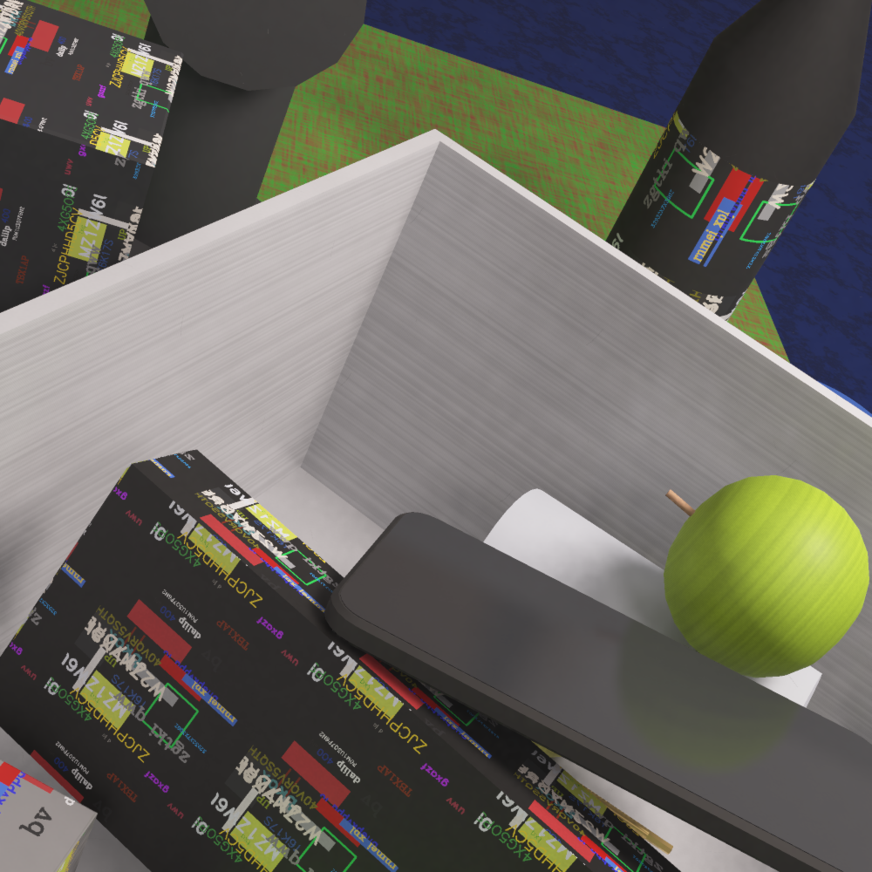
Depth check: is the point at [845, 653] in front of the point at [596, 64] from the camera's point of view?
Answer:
yes
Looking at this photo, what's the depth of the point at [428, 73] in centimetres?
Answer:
98
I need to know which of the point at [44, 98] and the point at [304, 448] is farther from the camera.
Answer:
point at [304, 448]
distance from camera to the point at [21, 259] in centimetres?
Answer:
39
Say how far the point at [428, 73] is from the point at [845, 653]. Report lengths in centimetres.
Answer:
60
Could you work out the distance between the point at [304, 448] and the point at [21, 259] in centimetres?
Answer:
22
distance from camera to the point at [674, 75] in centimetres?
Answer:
355
